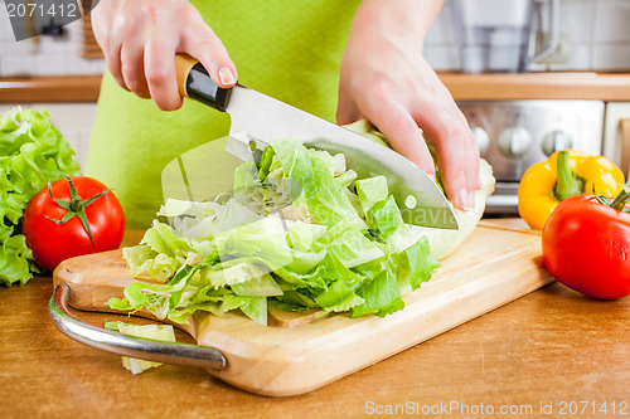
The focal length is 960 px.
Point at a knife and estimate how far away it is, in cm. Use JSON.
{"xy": [314, 135], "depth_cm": 67.0}
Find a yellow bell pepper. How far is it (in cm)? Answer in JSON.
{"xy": [565, 183], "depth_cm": 82.8}
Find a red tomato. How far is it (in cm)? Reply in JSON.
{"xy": [73, 229], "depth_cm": 74.6}
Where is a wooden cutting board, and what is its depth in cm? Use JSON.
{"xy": [340, 335], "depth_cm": 56.1}
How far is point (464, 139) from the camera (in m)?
0.712
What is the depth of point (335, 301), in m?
0.572
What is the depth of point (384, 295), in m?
0.575
